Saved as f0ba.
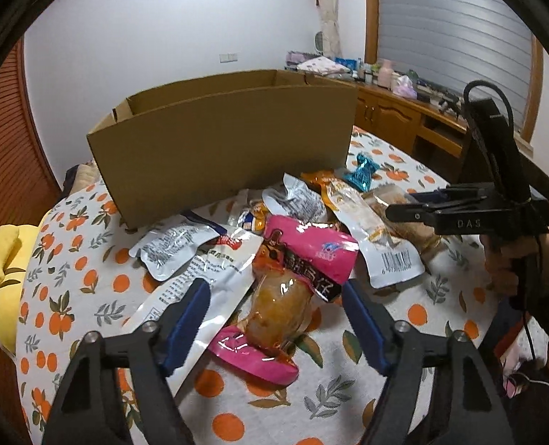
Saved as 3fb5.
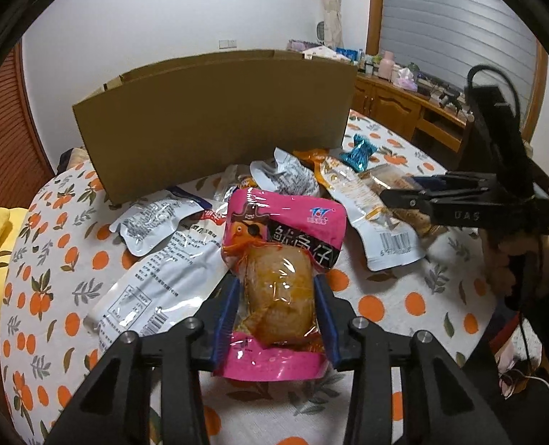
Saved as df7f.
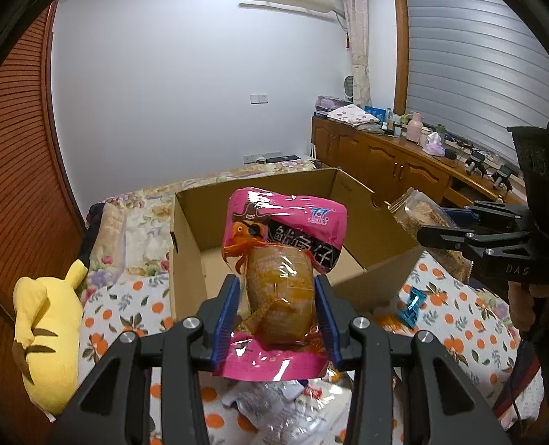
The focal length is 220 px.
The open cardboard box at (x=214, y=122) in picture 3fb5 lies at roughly 7.4 inches from the camera.
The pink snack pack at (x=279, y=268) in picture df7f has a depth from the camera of 4.3 inches.
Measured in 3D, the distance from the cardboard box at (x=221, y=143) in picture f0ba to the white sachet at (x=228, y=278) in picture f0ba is 5.0 inches.
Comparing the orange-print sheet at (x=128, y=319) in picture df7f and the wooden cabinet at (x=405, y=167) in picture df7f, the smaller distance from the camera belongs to the orange-print sheet.
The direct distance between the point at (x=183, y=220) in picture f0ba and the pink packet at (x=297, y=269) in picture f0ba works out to 5.6 inches.
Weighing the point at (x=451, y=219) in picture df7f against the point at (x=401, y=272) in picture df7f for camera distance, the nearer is the point at (x=451, y=219) in picture df7f.
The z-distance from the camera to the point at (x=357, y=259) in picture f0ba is 7.4 inches.
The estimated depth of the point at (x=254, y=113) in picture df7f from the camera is 74.1 inches.
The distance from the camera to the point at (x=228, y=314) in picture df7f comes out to 3.4 inches.
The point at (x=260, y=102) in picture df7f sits 72.3 inches from the camera.
